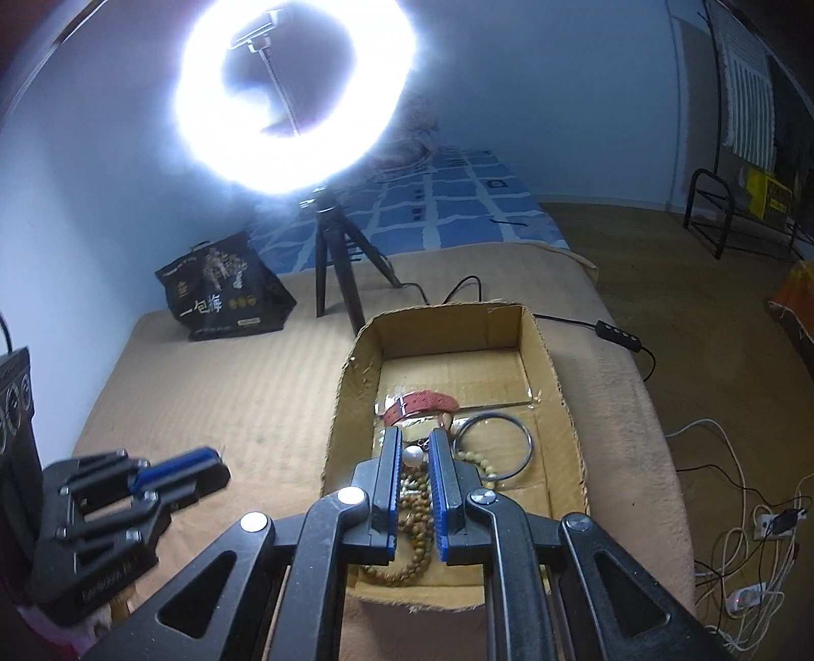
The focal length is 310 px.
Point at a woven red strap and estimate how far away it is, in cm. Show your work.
Position in the image: (422, 400)
Edge pixels: (385, 412), (453, 397)
Apparent size = √((453 − 385)² + (412 − 397)²) = 70 px
Physical size ≈ 5.8 cm
Distance = focal length × physical size / apparent size = 310 × 5.8 / 70 = 25.7 cm
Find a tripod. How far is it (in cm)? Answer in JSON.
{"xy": [335, 228], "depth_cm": 33.7}
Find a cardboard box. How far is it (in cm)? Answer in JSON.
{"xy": [484, 354], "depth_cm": 33.8}
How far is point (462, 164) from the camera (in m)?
1.029
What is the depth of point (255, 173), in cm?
27.8
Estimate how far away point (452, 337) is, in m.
0.337
